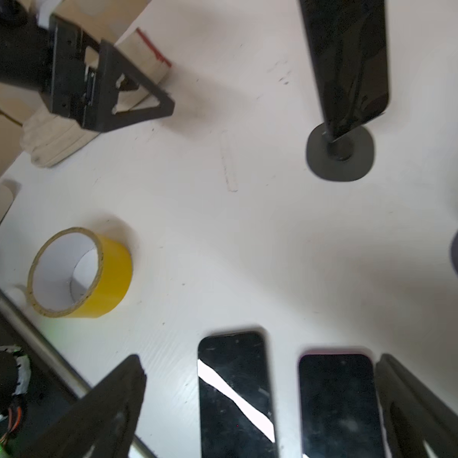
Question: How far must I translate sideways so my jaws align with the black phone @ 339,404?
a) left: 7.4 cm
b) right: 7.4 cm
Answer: b) right: 7.4 cm

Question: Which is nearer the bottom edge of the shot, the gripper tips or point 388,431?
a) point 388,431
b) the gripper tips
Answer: a) point 388,431

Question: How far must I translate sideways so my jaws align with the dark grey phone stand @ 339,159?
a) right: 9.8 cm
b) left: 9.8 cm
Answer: a) right: 9.8 cm

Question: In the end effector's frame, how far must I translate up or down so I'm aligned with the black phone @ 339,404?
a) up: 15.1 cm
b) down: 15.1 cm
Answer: b) down: 15.1 cm

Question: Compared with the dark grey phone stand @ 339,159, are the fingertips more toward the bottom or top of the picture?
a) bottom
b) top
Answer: a) bottom

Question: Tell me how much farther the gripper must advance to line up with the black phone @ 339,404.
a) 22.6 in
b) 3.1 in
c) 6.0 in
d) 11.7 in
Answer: b) 3.1 in

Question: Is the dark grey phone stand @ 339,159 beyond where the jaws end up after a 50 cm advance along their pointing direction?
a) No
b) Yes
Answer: a) No

